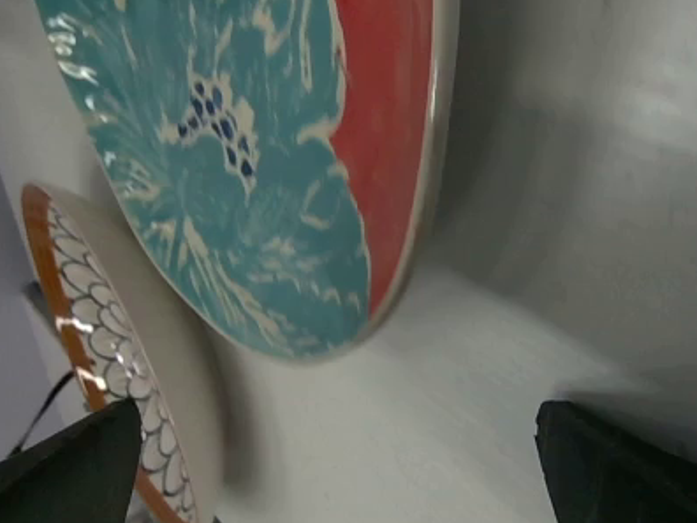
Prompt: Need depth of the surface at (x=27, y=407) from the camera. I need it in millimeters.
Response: Approx. 801 millimeters.

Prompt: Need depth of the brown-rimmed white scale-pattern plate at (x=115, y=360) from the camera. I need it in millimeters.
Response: Approx. 421 millimeters.

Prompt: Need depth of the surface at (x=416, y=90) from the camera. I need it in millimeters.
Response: Approx. 123 millimeters.

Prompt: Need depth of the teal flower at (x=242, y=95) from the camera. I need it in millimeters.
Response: Approx. 190 millimeters.

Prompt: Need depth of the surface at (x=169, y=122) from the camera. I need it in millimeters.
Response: Approx. 230 millimeters.

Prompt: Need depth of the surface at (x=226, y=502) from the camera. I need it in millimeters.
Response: Approx. 394 millimeters.

